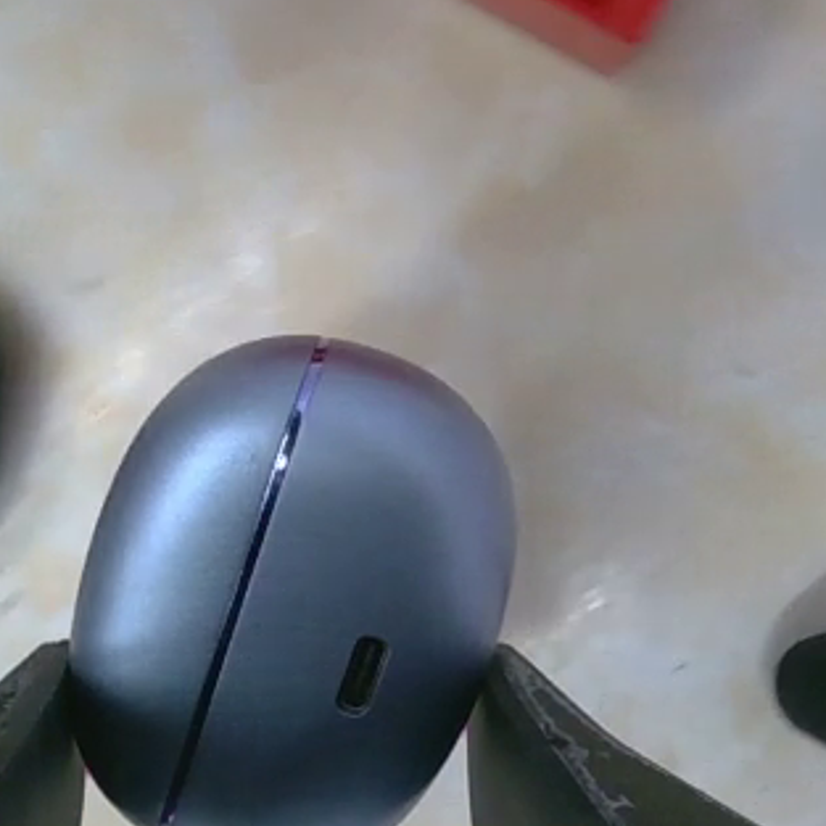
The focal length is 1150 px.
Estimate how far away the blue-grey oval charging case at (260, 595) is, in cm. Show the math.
True size ≈ 4.5 cm
Endpoints: (94, 540), (484, 670)
Apparent size = √((484 - 94)² + (670 - 540)²) = 411 px
Distance = focal length · true size / apparent size = 1150 · 4.5 / 411 = 12.6 cm
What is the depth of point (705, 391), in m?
0.191
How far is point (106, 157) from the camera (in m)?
0.193
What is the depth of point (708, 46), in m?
0.179
